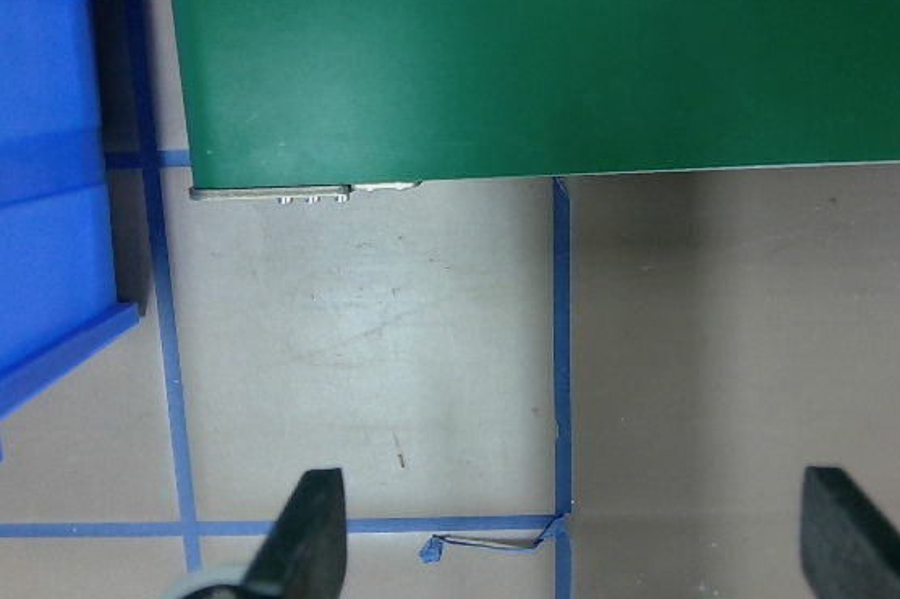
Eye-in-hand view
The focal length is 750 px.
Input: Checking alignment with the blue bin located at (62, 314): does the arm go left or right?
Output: left
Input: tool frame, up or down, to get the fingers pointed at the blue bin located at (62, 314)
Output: down
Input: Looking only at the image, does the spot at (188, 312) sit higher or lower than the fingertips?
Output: higher
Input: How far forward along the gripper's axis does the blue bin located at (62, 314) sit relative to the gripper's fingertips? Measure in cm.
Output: 22.7
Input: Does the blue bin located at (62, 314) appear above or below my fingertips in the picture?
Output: above
